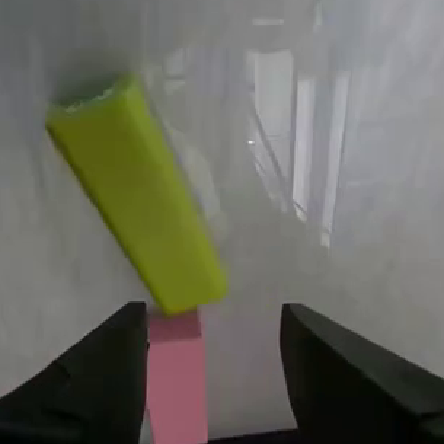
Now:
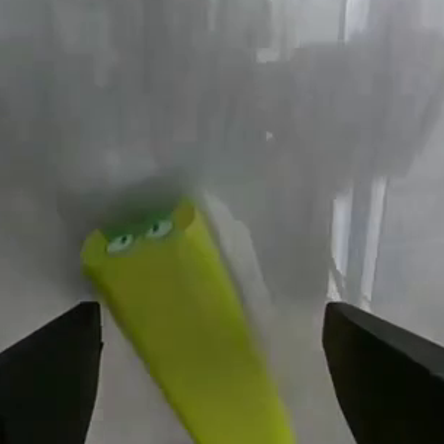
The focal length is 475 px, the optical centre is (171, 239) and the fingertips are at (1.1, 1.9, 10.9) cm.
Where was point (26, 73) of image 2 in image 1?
out of view
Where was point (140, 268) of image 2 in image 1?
[88, 129]
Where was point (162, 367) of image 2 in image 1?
[112, 211]
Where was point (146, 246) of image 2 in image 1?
[91, 108]
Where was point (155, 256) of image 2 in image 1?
[98, 118]
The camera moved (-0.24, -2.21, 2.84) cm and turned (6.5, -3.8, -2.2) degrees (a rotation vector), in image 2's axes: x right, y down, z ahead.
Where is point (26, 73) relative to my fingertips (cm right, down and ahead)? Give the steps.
Match in image 1: out of view, so can't triangulate
Depth by eye ~ 9.1 cm
Right of the camera = (x - centre x) * depth / focal length = (26 - 171) * 9.1 / 475 = -2.8 cm
Down from the camera = (y - centre y) * depth / focal length = (73 - 239) * 9.1 / 475 = -3.2 cm
Offset = (right, down, depth) - fingertips = (-2.8, -3.2, 9.1) - (1.1, 1.9, 10.9) = (-3.9, -5.1, -1.8) cm
Would closing now pinch that exact spot? no
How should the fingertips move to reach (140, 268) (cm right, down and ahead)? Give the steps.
Match in image 1: (88, 129)
Lens distortion: small
Without the rotation = (88, 129) rotated by (-6.5, 3.8, 2.2) degrees = (125, 183)
Disparity in y = 183 - 268 = -85 px
Pixels from centre = 183 - 239 = -56 px
Depth = (focal length * move down - pixels from centre * move ahead) / disparity = (475 * (-2.21) - (-56) * 2.84) / (-85) = (-1049.75 - (-159.04)) / (-85) = -890.71 / (-85) = 10.5 cm
Right of the camera = (x - centre x) * depth / focal length = (140 - 171) * 10.5 / 475 = -0.7 cm
Down from the camera = (y - centre y) * depth / focal length = (268 - 239) * 10.5 / 475 = 0.6 cm
Offset = (right, down, depth) - fingertips = (-0.7, 0.6, 10.5) - (1.1, 1.9, 10.9) = (-1.8, -1.3, -0.4) cm
Would closing now pinch that exact spot? maybe
